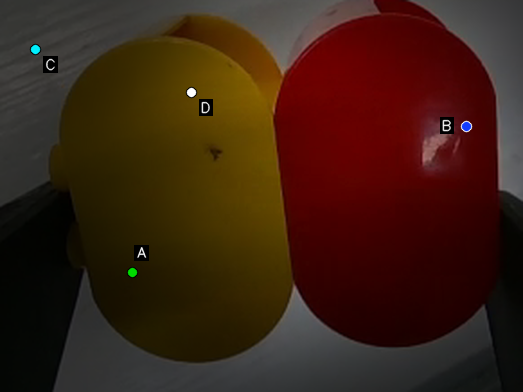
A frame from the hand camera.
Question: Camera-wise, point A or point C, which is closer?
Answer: Point A, it seems.

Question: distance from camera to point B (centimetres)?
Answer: Looks like 11.8 cm.

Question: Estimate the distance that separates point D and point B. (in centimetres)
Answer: 4.7 cm

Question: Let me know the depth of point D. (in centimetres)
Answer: Looks like 11.9 cm.

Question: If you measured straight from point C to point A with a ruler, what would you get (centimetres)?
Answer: Just about 12.4 cm.

